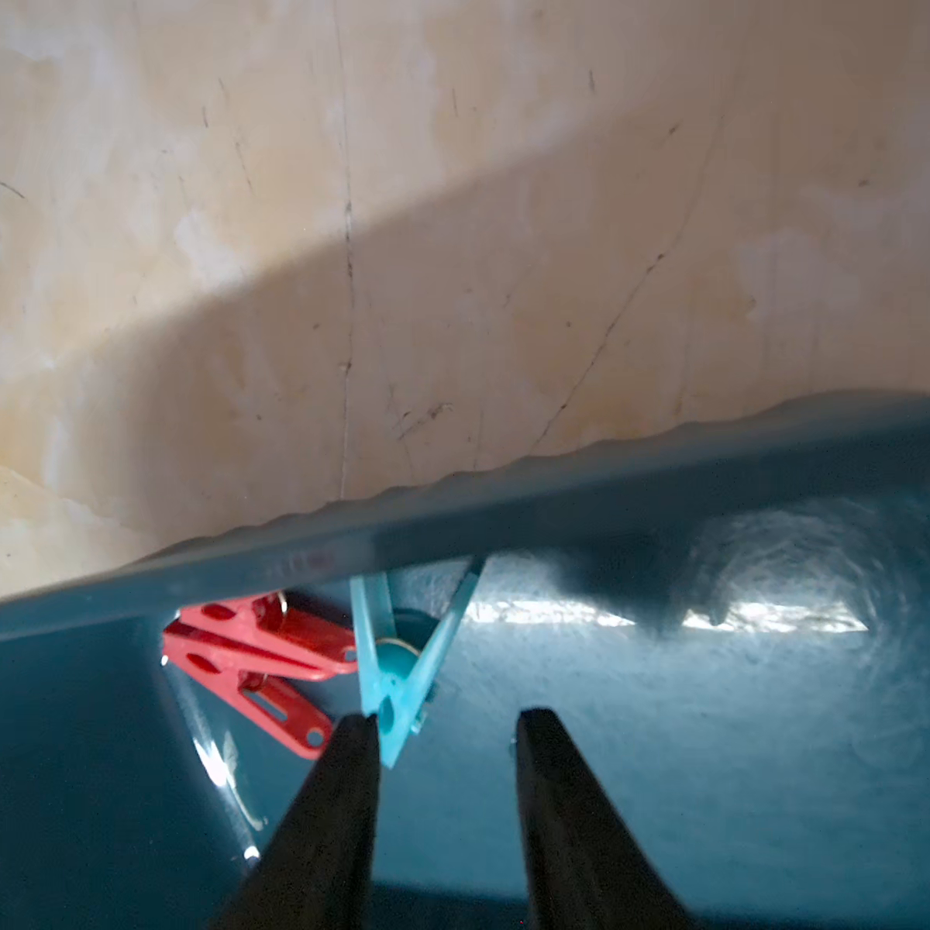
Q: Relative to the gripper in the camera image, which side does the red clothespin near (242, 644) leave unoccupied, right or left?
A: Right
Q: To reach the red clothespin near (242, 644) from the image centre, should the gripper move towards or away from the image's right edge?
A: Away from
